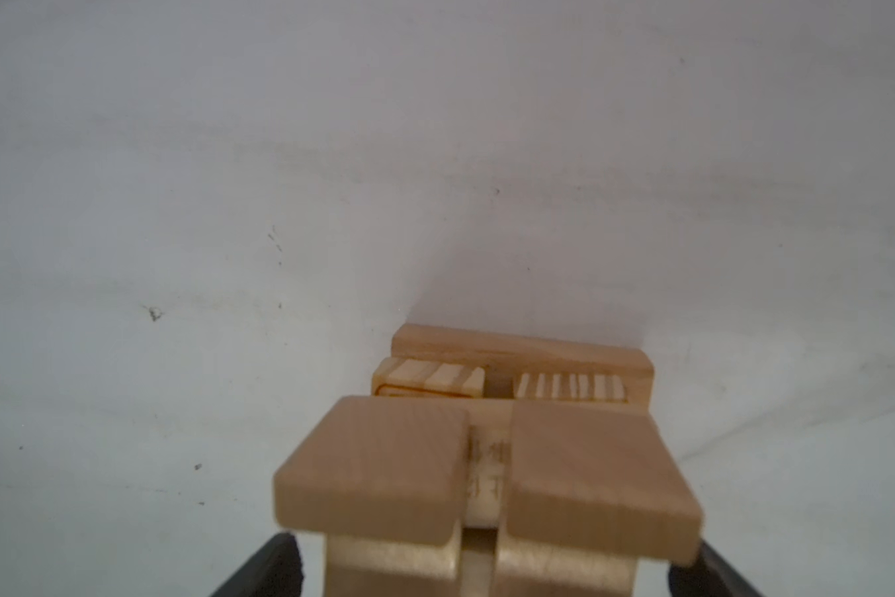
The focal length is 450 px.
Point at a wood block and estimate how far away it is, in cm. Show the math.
Pixel: (597, 487)
Edges: (510, 465), (693, 494)
Apparent size = sqrt((693 - 510)^2 + (494 - 465)^2) = 185 px
True size ≈ 2.9 cm
Depth = focal length * true size / apparent size = 450 * 2.9 / 185 = 7.1 cm
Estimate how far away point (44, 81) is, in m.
0.133
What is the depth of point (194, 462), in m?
0.158
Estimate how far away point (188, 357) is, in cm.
14.9
